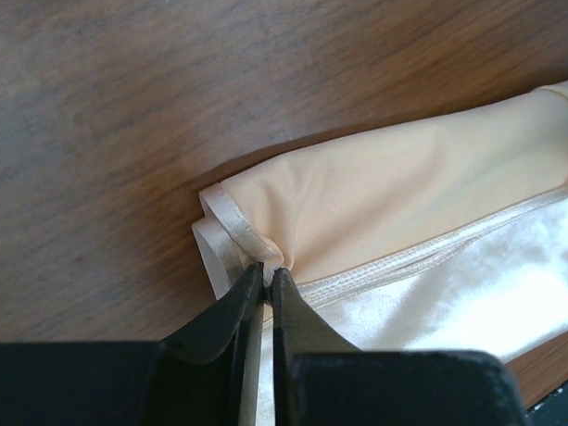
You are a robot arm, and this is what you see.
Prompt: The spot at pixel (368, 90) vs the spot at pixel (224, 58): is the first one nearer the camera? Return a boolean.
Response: false

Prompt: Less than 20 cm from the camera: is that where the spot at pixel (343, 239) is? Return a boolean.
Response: true

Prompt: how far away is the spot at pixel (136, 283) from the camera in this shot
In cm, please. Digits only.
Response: 14.7

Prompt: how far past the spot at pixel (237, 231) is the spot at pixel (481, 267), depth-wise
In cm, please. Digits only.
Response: 7.1

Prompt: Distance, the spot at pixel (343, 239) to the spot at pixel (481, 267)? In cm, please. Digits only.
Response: 10.1

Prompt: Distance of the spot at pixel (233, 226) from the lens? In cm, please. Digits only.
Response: 13.5

